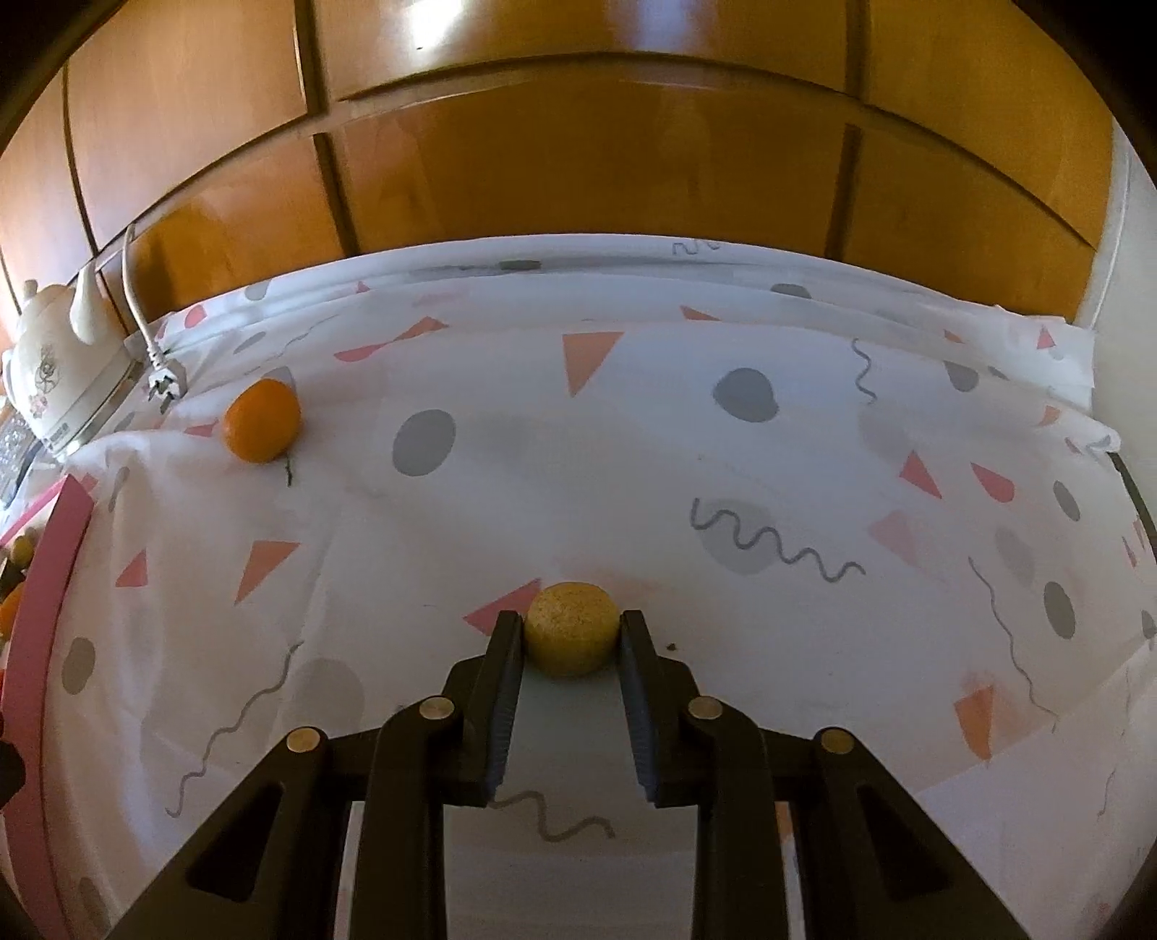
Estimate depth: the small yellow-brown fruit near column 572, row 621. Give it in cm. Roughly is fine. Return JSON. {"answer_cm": 11}
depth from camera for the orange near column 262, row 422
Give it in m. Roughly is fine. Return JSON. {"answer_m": 0.16}
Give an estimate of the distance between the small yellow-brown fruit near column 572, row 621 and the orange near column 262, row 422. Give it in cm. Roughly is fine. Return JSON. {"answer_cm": 16}
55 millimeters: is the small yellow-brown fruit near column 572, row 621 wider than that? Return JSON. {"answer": false}
